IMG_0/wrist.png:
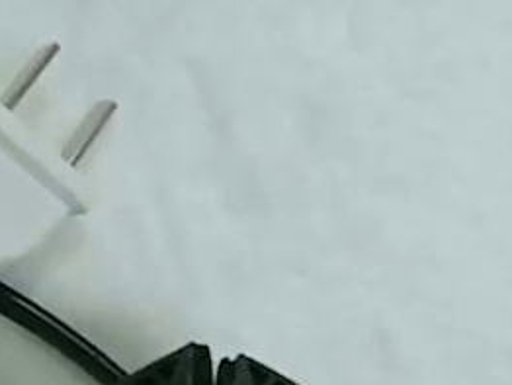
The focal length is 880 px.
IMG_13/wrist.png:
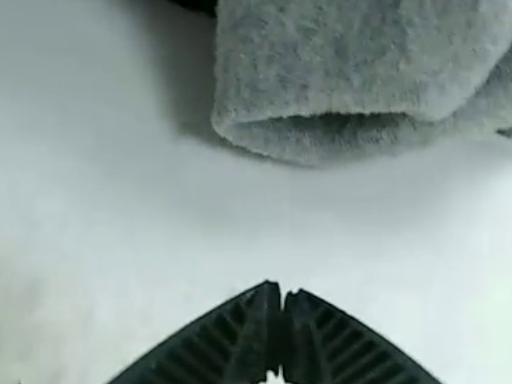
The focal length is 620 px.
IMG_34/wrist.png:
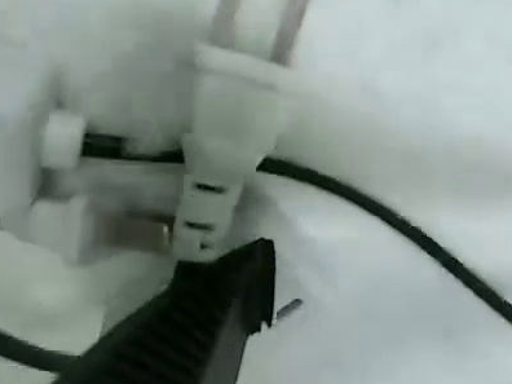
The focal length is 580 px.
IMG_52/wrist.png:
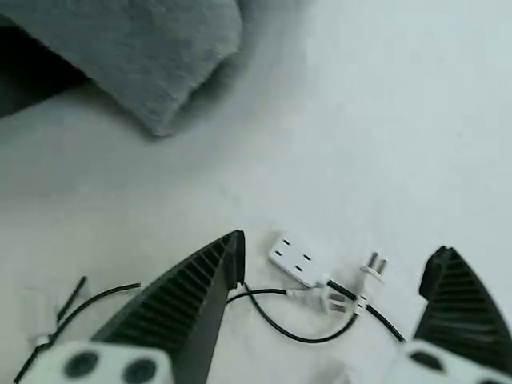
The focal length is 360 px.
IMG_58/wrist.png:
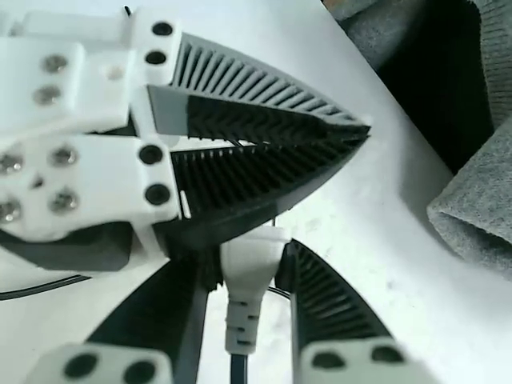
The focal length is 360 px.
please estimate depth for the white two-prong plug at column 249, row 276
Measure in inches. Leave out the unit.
5.0
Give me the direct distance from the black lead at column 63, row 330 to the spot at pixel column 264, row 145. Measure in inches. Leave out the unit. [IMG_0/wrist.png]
1.7
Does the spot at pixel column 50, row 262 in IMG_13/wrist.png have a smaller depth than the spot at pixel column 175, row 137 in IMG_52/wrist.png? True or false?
true
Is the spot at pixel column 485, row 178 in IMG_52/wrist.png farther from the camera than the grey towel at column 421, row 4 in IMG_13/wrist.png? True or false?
true
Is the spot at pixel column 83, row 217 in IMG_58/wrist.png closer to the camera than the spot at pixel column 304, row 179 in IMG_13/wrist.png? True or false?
true
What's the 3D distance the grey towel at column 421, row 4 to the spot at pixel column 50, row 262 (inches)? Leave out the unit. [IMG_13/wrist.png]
8.1
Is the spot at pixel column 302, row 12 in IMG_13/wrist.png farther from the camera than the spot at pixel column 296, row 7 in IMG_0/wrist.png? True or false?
true
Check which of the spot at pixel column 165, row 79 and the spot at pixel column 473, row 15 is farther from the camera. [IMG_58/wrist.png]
spot at pixel column 473, row 15
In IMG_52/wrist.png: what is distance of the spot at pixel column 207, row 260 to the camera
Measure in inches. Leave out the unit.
4.5
